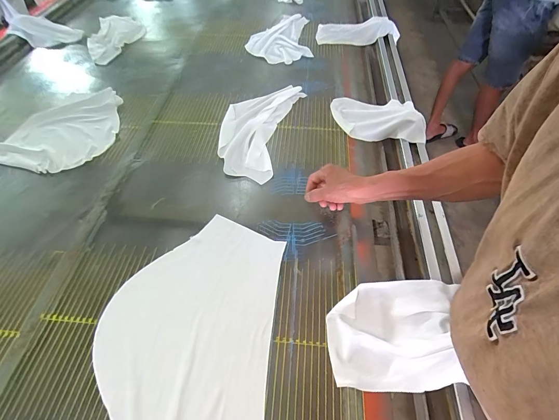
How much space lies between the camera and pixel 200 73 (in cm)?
89.1

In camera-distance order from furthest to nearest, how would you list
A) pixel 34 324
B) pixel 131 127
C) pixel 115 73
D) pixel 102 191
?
pixel 115 73
pixel 131 127
pixel 102 191
pixel 34 324

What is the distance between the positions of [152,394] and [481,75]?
7.048 ft

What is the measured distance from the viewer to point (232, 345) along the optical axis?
16.79 inches

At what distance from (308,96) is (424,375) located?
0.696 metres

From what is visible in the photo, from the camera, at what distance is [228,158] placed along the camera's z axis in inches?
25.19

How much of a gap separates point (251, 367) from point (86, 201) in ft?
1.584

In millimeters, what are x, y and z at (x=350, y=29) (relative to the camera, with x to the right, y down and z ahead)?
(262, -659, 1060)

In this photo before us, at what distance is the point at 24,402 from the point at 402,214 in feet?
2.161

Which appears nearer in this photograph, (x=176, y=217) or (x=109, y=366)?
(x=109, y=366)

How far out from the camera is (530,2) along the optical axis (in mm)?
1192

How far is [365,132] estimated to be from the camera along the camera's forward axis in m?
0.696

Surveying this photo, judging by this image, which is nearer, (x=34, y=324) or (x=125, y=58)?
(x=34, y=324)

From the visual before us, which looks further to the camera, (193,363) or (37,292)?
(37,292)

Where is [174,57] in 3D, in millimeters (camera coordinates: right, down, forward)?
(-339, -493, 936)

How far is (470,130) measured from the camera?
6.110ft

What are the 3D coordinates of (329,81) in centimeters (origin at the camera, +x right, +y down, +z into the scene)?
(15.1, -38.5, 87.1)

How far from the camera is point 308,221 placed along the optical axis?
56.2 cm

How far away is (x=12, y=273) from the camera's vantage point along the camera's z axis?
1.668ft

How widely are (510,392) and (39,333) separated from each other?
59.9cm

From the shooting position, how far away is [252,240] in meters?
0.532

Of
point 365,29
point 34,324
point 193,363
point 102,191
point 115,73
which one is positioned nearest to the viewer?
point 193,363

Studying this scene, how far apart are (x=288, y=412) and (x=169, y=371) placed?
0.563 feet
